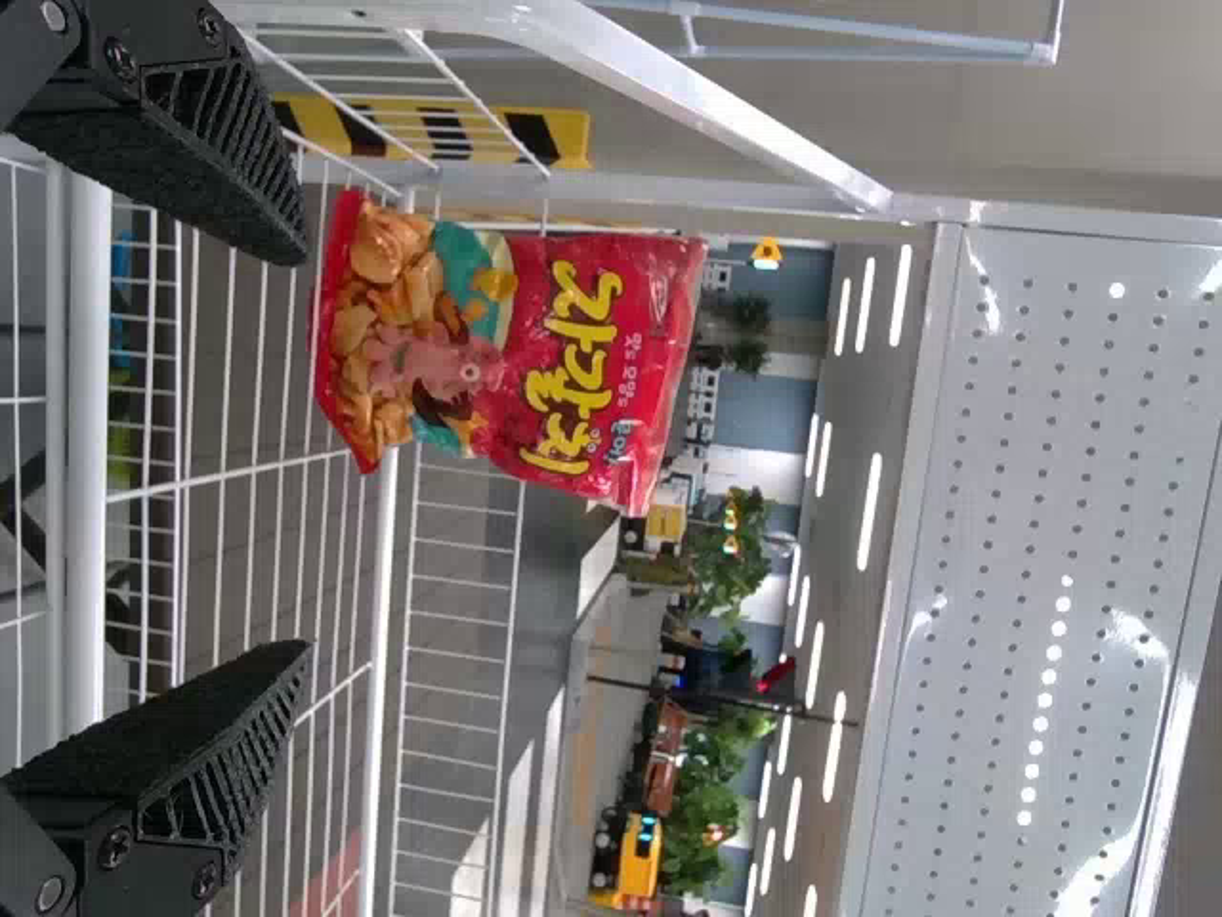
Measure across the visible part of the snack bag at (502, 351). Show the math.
Actual span ≈ 21.3 cm
Opposite edges: (319, 321), (679, 380)
Span in pixels = √((679 − 319)² + (380 − 321)²) = 365 px
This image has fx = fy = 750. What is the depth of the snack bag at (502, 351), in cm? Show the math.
Distance from the camera = focal length × actual span / span in pixels = 750 × 21.3 / 365 = 43.8 cm
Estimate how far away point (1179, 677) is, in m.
0.458
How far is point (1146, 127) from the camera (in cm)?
129.4
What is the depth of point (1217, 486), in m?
0.442
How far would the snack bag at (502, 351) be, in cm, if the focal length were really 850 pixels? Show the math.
Distance from the camera = focal length × actual span / span in pixels = 850 × 21.3 / 365 = 49.6 cm
